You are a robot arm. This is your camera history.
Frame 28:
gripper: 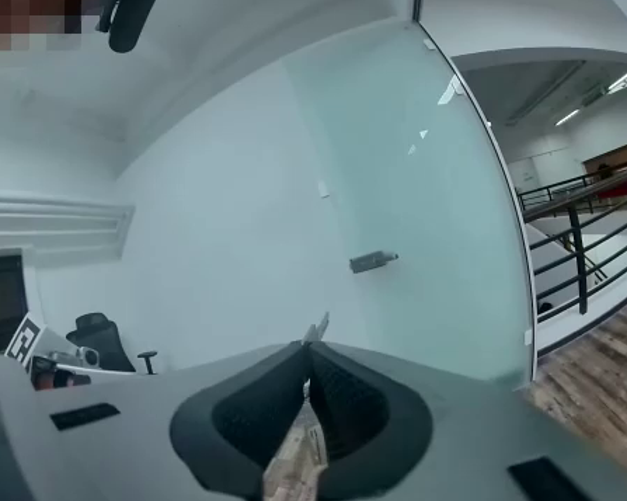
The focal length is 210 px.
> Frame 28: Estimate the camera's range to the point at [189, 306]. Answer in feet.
Approx. 4.6 feet
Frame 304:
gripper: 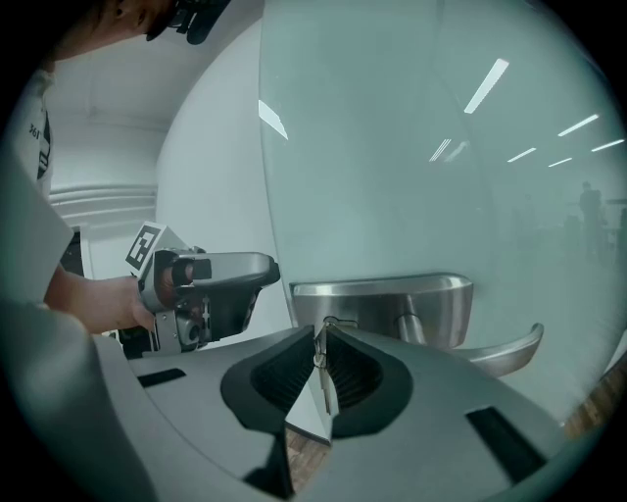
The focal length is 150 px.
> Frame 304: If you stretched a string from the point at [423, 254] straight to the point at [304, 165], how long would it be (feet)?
Approx. 0.5 feet
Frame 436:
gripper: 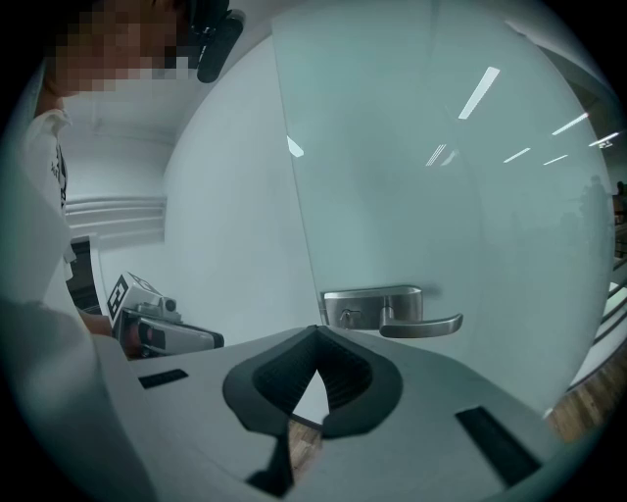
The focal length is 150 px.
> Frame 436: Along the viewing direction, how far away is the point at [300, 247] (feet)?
Approx. 0.9 feet
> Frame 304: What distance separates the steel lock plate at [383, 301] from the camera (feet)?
Approx. 0.4 feet
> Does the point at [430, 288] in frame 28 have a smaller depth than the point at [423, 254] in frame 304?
No
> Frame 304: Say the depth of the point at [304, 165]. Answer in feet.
Approx. 0.5 feet
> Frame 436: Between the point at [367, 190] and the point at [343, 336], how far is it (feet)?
Approx. 0.7 feet
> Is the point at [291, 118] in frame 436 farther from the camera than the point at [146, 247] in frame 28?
No
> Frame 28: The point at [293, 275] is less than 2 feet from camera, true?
No
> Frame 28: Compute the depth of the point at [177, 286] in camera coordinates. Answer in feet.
Approx. 4.7 feet
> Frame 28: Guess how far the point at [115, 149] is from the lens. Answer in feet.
Approx. 5.5 feet
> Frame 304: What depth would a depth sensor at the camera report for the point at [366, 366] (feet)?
Approx. 0.2 feet
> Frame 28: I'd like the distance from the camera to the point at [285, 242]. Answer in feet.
Approx. 3.8 feet
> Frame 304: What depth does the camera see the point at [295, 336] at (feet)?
Approx. 0.3 feet
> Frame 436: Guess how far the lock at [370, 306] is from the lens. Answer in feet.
Approx. 0.7 feet
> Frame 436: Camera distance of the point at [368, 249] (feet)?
Approx. 0.8 feet
